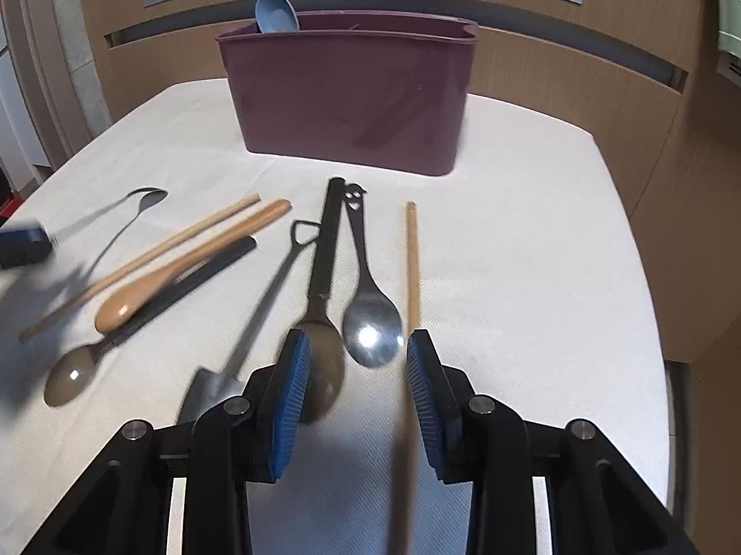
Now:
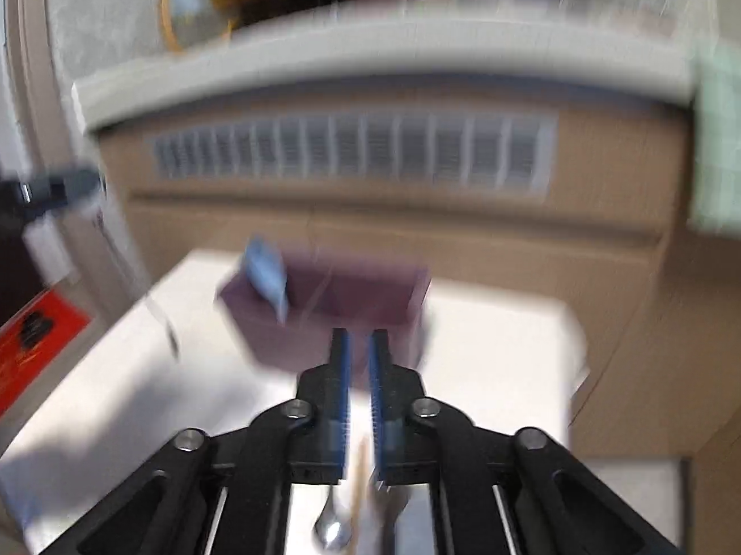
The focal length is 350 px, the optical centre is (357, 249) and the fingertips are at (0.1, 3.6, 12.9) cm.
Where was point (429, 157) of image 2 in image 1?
out of view
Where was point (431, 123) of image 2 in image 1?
out of view
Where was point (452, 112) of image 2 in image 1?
out of view
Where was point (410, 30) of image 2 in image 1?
out of view
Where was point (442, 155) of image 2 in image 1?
out of view
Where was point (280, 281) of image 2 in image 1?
[294, 27]
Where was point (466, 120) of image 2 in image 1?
out of view
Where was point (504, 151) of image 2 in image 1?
out of view
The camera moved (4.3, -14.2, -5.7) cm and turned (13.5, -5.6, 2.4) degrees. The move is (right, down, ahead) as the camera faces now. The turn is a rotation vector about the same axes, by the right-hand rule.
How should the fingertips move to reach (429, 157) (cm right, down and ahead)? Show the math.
Match in image 1: out of view, so can't triangulate
Depth by eye ≈ 34.5 cm
Right of the camera ≈ 7.4 cm
Down from the camera ≈ -9.5 cm
From the fingertips = (right, down, depth) − fingertips = (7.4, -9.5, 34.5) − (0.1, 3.6, 12.9) = (7.3, -13.1, 21.6) cm
Is that point where the fingertips would close? no
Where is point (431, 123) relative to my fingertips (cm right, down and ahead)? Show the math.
Match in image 1: out of view, so can't triangulate
Depth by eye ≈ 32.6 cm
Right of the camera ≈ 7.4 cm
Down from the camera ≈ -12.6 cm
From the fingertips = (right, down, depth) − fingertips = (7.4, -12.6, 32.6) − (0.1, 3.6, 12.9) = (7.3, -16.2, 19.7) cm
Is that point where the fingertips would close? no
